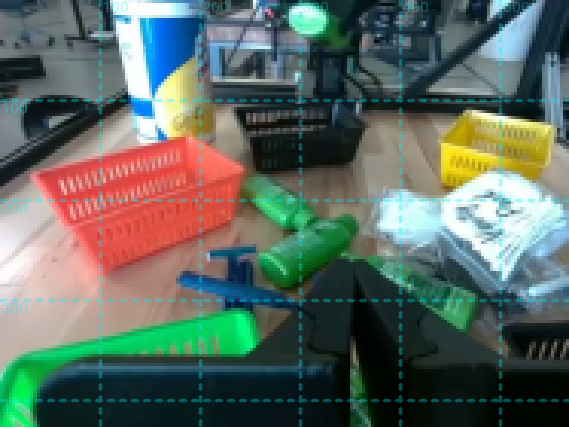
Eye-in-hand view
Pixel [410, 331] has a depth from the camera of 6.5 cm.
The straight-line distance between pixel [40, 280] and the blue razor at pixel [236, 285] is 16.2 cm.
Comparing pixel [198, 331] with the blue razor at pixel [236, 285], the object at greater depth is the blue razor at pixel [236, 285].
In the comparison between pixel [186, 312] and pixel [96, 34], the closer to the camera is pixel [186, 312].
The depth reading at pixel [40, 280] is 32.0 cm.
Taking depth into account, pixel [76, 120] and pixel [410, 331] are 64.5 cm apart.
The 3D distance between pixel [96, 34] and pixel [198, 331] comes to 577.2 cm.
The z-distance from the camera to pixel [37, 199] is 42.8 cm.
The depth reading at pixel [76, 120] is 59.6 cm.
